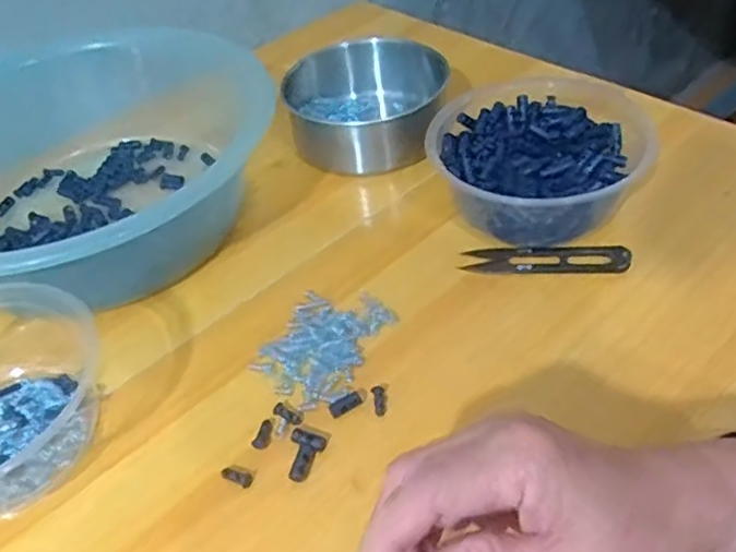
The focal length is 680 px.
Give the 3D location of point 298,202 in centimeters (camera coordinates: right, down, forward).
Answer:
(-5.1, -5.4, 50.0)

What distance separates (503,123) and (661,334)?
17.6 centimetres

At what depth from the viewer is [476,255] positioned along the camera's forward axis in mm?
432

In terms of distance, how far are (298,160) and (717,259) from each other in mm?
303

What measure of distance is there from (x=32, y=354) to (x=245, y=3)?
1.248ft

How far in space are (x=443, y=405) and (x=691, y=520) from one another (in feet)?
0.51

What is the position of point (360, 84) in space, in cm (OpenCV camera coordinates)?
(-0.6, -15.6, 55.1)

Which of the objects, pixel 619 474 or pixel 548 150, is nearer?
pixel 619 474

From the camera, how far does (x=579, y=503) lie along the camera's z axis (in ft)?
0.72

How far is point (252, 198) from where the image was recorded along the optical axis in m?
0.51

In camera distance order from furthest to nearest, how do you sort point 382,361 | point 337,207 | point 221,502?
point 337,207 > point 382,361 > point 221,502

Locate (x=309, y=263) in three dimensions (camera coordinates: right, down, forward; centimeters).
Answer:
(-3.9, -0.8, 45.3)

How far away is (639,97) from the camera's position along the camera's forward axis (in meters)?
0.51

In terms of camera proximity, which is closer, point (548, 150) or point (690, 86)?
point (548, 150)

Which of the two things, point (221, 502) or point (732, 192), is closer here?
point (221, 502)

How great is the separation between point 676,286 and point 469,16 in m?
0.52

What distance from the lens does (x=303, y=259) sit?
456 millimetres

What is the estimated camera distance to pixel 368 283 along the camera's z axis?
1.411ft

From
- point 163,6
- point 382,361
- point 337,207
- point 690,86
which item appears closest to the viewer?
point 382,361

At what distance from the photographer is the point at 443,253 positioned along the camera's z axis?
1.453 ft

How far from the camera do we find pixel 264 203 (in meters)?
0.51

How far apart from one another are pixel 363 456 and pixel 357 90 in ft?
1.05

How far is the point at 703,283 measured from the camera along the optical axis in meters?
0.40
